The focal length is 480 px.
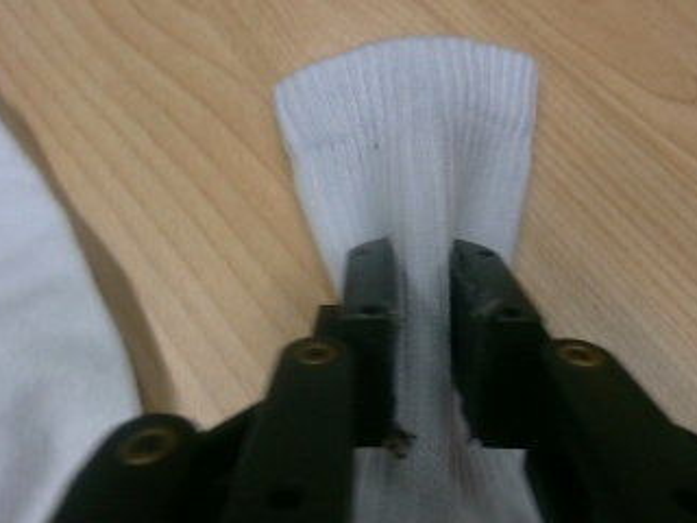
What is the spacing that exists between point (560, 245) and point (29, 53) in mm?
153

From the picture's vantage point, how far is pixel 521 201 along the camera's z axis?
0.357 feet

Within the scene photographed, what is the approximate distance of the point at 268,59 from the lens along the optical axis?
0.434 feet

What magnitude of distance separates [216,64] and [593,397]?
0.404ft

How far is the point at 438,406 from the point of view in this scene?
3.48 inches

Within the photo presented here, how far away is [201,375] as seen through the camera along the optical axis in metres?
0.112

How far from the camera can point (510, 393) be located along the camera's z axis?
2.94 inches

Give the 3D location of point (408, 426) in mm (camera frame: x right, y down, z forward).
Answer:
(11, 31, 88)

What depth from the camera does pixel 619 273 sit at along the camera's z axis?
114 mm

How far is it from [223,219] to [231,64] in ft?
0.149

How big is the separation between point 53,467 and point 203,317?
43 millimetres

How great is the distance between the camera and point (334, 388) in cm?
6.4

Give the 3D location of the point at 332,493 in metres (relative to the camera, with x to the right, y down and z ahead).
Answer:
(-0.002, 0.024, 0.050)

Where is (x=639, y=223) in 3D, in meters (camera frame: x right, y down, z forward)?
(0.074, -0.010, 0.117)

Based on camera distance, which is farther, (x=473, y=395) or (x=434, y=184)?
(x=434, y=184)

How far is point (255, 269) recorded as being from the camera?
0.386 feet

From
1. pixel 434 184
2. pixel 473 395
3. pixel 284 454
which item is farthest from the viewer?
pixel 434 184

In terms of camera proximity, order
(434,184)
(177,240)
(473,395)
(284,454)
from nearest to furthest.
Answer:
(284,454)
(473,395)
(434,184)
(177,240)

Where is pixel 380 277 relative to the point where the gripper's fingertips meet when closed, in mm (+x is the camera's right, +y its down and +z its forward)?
(-9, -3, -26)

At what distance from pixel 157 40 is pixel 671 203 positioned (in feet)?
0.479

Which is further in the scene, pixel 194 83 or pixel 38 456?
pixel 194 83

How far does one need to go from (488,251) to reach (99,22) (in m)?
0.127

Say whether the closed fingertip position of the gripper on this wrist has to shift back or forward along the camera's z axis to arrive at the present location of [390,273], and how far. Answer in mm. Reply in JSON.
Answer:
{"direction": "back", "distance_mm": 24}

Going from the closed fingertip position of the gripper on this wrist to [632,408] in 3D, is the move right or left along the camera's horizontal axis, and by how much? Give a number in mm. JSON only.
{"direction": "right", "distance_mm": 22}

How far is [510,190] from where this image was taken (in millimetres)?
102

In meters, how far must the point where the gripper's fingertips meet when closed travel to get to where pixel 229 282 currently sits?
0.044

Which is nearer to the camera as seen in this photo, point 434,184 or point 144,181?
point 434,184
